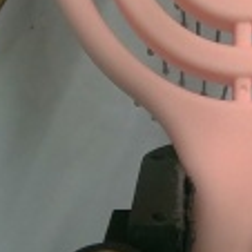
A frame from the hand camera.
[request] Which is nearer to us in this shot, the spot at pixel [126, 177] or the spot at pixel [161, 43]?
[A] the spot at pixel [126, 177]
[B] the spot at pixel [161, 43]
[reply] B
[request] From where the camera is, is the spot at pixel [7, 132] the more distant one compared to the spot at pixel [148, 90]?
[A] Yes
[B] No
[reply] A
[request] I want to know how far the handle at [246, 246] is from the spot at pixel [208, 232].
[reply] 0.6 centimetres
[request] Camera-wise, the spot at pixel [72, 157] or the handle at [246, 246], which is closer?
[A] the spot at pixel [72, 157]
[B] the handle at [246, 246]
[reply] B
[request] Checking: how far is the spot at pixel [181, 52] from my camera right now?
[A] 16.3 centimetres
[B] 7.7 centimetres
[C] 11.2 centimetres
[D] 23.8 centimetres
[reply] B
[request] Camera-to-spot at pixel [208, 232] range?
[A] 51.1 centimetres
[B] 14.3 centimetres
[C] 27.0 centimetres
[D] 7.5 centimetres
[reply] D
